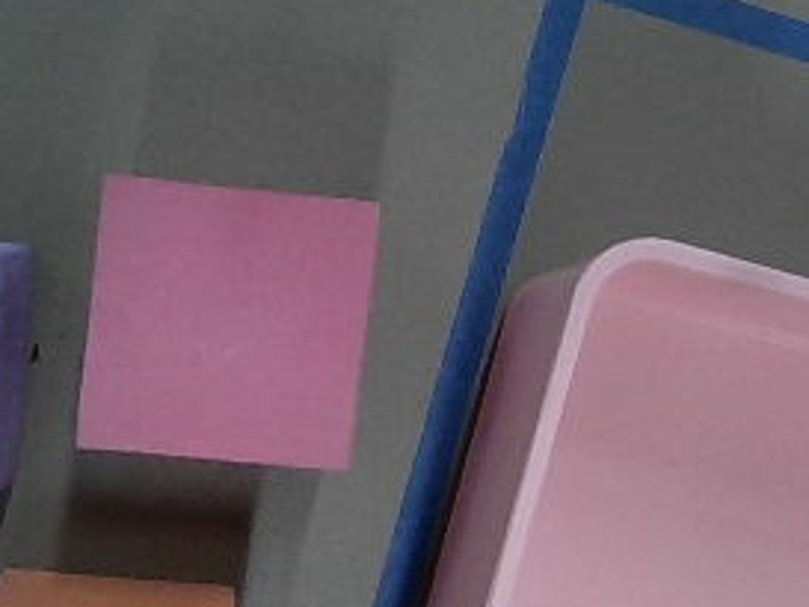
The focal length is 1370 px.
Query: To grasp the pink cube at (226, 344), what opening width is needed? Give it in centimetres.
Result: 5.9
Query: At what distance from the camera does the pink cube at (226, 344) appear? Give it in centimetres.
Result: 29.7
